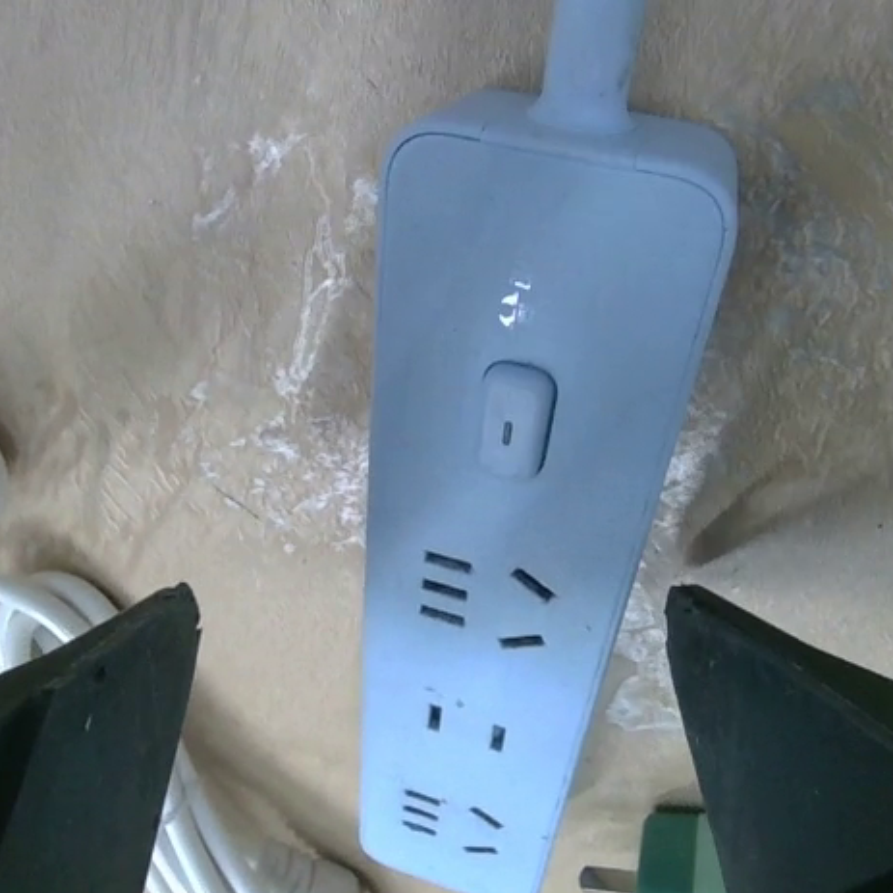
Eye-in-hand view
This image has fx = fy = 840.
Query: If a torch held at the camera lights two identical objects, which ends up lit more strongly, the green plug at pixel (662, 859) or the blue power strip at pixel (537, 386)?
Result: the blue power strip
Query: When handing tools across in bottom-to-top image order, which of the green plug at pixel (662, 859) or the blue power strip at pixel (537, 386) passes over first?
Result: the green plug
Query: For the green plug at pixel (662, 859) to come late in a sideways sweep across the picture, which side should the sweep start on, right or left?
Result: left
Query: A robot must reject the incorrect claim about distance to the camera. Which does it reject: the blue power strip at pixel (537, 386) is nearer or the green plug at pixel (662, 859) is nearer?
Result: the green plug is nearer
